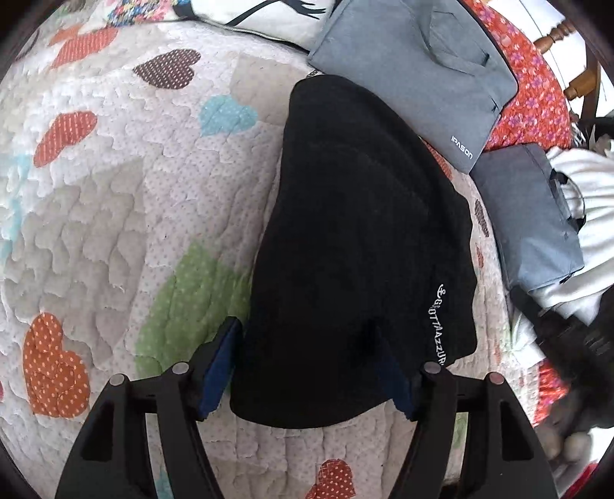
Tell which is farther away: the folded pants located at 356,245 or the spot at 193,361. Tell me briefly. It's the folded pants located at 356,245.
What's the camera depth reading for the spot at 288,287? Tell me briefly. 10.3 centimetres.
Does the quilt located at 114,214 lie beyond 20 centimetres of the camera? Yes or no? No
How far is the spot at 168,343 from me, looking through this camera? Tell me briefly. Approximately 9.9 centimetres.
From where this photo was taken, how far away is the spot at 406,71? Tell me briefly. It's 24.7 centimetres away.
